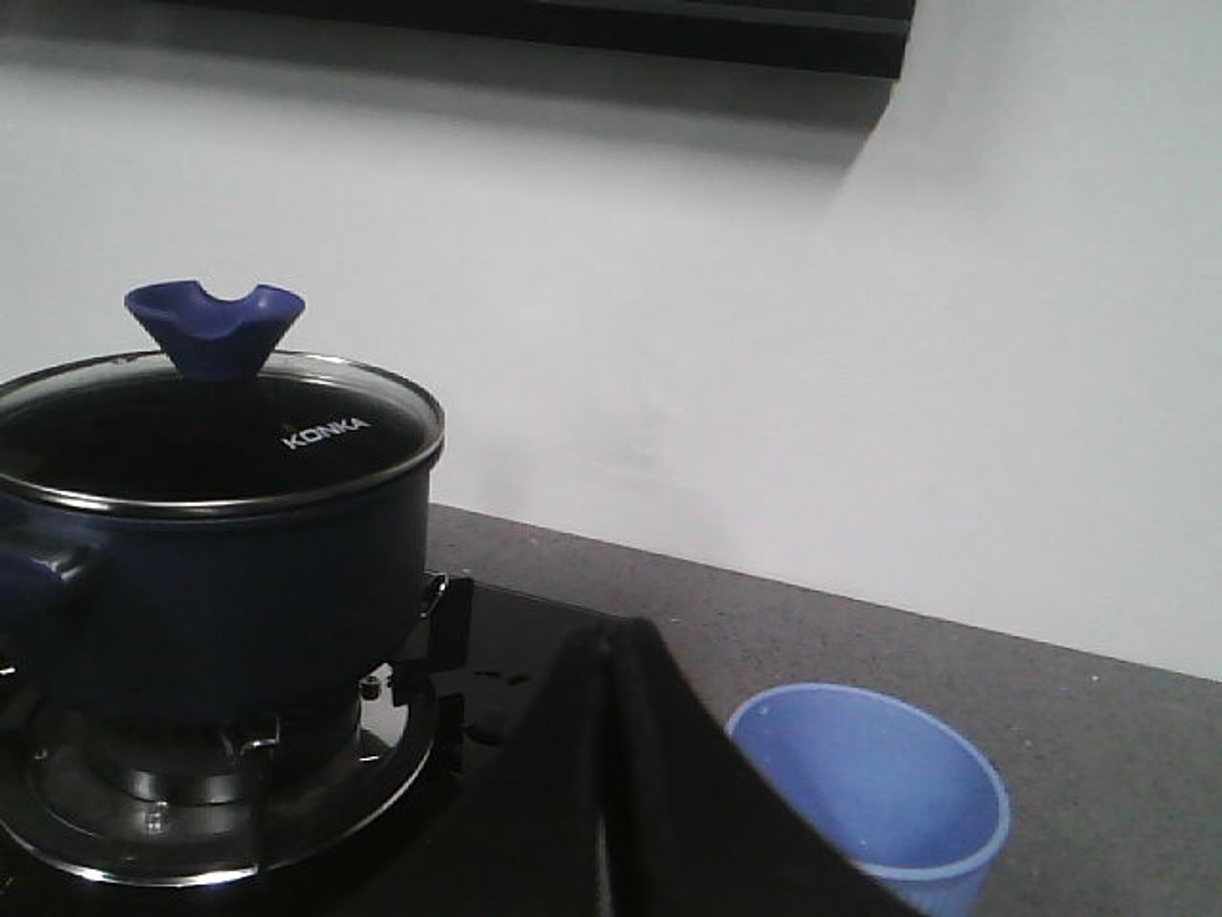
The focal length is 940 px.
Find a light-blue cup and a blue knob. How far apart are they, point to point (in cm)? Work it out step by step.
Light-blue cup: pixel (875, 772), depth ≈ 31.6 cm
Blue knob: pixel (218, 339), depth ≈ 33.7 cm
Difference across the image ≈ 27.1 cm
Depth difference = 33.7 − 31.6 = 2.1 cm
Total distance = √(difference across the image² + depth difference²) = √(27.1² + 2.1²) = 27.2 cm
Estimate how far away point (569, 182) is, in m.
0.570
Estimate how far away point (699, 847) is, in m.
0.064
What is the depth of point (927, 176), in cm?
51.0
